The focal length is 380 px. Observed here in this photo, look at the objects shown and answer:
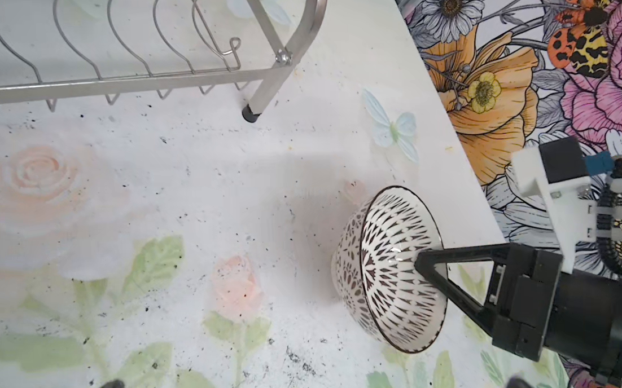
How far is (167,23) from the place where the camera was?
0.361m

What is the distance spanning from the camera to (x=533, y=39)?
59.5 cm

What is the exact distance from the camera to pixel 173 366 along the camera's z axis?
253 millimetres

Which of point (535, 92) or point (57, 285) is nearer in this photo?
point (57, 285)

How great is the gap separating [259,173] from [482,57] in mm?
508

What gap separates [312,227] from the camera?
1.206 feet

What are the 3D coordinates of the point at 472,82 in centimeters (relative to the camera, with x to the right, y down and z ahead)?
(29.1, -18.9, 67.6)

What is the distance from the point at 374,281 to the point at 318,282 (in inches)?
2.04

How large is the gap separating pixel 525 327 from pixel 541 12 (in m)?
0.537

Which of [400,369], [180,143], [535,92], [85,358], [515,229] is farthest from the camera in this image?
[515,229]

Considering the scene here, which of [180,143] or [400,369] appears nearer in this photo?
[180,143]

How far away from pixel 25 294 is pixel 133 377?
0.252 feet

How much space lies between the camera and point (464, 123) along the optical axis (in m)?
0.695

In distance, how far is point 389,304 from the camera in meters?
0.326

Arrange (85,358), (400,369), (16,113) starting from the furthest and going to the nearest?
(400,369) → (16,113) → (85,358)

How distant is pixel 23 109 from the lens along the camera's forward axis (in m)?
0.261

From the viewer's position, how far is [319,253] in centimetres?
36.0

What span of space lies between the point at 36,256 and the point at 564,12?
27.63 inches

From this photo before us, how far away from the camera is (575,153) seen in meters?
0.267

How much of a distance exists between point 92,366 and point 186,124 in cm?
18.4

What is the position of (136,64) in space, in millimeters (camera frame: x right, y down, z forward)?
(-148, -103, 325)

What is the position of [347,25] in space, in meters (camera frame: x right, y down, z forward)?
(0.054, -0.232, 0.556)

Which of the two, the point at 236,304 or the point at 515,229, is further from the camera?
the point at 515,229
